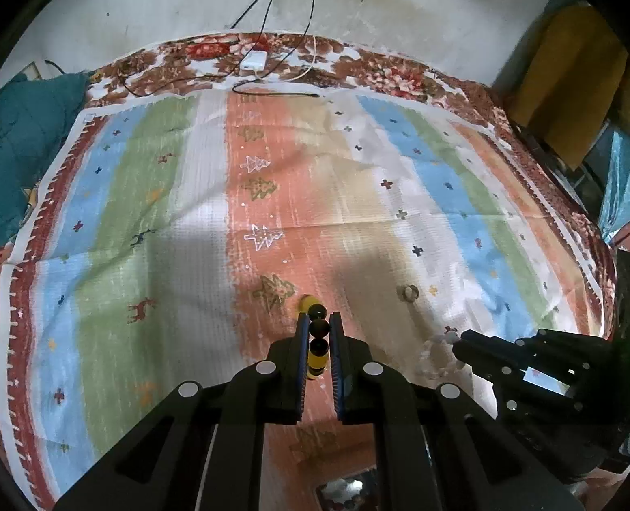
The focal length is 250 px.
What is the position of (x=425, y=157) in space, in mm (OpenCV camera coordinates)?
(225, -201, 447)

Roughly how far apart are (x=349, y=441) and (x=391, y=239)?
0.239 m

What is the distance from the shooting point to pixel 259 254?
0.261m

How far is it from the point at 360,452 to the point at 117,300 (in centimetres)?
28.1

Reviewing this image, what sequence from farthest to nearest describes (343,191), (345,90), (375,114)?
(345,90) > (375,114) > (343,191)

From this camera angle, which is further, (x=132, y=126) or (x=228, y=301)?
(x=132, y=126)

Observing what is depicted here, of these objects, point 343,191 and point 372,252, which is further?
point 343,191

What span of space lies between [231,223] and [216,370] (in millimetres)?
159

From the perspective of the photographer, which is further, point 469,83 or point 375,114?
point 469,83

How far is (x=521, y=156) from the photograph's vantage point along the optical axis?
69.9cm

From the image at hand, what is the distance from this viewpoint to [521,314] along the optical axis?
29.0cm

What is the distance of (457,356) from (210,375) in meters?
0.202

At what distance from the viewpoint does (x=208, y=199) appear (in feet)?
0.884

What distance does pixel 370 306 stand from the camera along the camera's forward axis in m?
0.255

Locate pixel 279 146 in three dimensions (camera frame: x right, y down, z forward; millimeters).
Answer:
(-56, -171, 364)

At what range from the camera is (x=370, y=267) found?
28.1 centimetres

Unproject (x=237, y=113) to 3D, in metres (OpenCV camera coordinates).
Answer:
(-0.142, -0.261, 0.389)

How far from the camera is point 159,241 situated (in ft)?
0.752

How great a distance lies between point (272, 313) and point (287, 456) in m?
0.136

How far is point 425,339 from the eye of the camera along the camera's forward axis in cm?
24.5

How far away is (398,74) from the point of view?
66.4 cm

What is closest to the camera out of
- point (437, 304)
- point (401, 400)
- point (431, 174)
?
point (401, 400)

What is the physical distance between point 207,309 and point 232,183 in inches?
6.47
